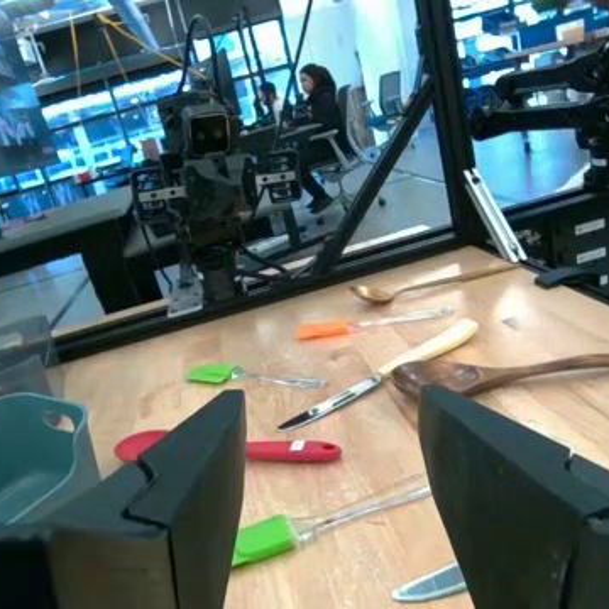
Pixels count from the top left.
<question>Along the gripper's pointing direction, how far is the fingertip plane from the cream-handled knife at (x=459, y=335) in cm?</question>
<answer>Roughly 37.6 centimeters</answer>
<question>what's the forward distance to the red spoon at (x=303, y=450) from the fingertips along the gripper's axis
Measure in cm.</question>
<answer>Roughly 24.7 centimeters</answer>
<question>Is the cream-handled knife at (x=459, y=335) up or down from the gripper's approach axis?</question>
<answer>Down</answer>
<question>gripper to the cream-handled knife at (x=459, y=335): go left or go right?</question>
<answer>Right</answer>
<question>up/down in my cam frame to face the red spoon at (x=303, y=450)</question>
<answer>Down</answer>
